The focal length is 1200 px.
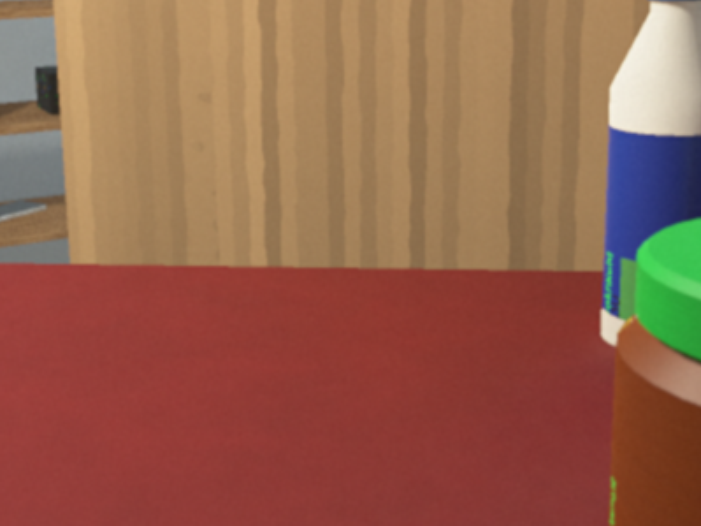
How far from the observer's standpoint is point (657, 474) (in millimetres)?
229

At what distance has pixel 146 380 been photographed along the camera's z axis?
0.576 m

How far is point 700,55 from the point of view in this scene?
0.574 m

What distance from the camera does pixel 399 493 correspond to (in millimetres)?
463

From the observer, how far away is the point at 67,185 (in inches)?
44.37

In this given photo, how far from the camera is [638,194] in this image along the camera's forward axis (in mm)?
591

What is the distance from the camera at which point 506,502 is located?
456 mm

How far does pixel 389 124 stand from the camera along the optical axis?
1.088 metres

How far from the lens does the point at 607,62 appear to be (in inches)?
41.70
